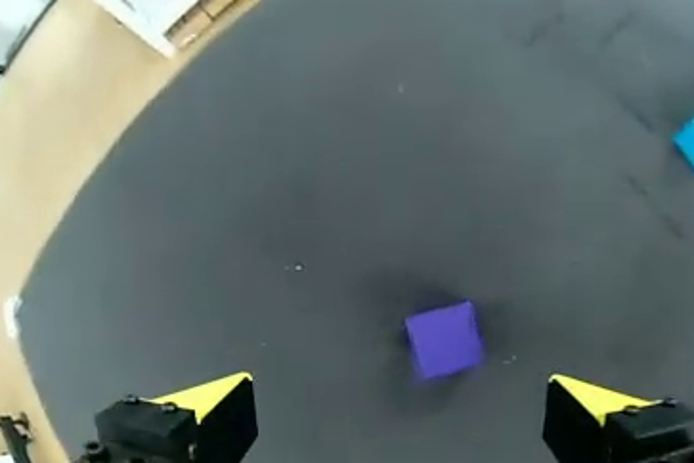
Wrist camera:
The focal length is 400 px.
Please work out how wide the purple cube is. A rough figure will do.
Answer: Around 3 cm, I'd say.
